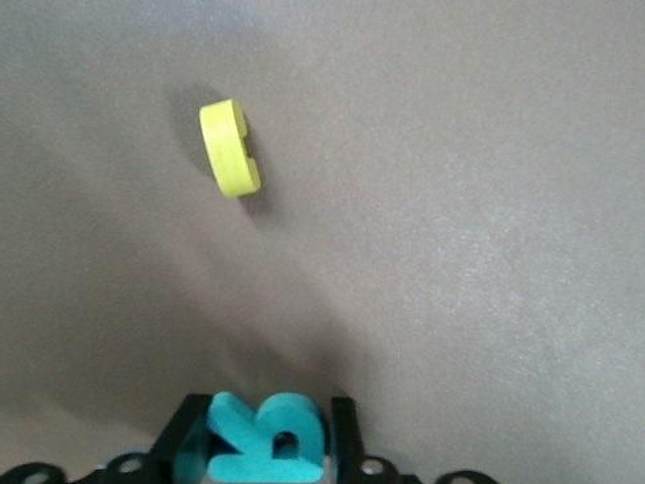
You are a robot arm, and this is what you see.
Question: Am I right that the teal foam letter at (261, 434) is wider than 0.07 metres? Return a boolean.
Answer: False

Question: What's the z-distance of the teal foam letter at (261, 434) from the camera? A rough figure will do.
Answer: 6 inches.

